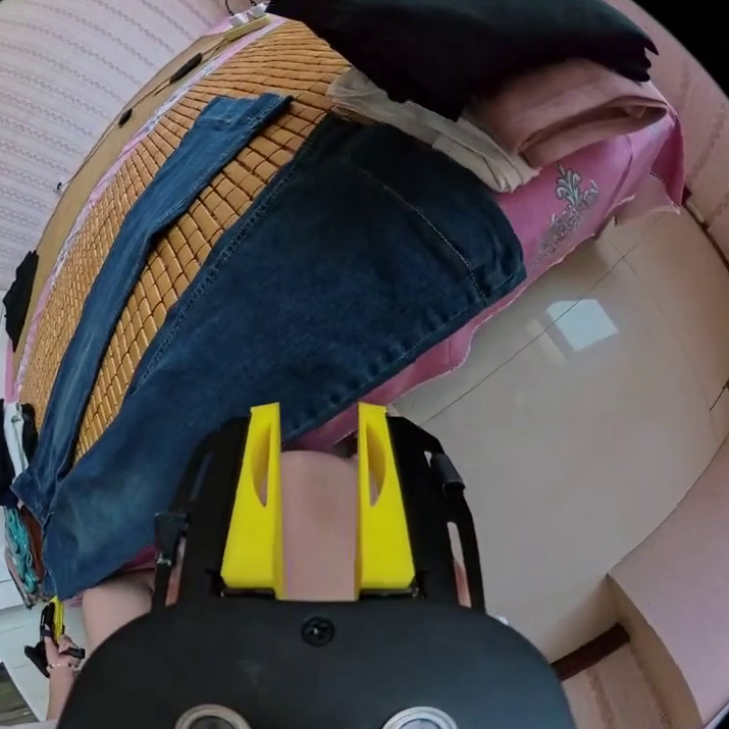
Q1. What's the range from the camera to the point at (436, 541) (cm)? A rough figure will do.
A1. 6 cm

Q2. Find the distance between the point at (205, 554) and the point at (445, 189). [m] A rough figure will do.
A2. 0.22 m

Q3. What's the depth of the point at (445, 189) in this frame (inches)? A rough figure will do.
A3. 7 in

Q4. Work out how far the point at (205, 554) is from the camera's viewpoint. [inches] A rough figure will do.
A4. 2 in

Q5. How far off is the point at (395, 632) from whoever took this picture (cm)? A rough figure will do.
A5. 4 cm

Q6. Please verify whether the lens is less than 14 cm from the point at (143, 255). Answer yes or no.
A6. no

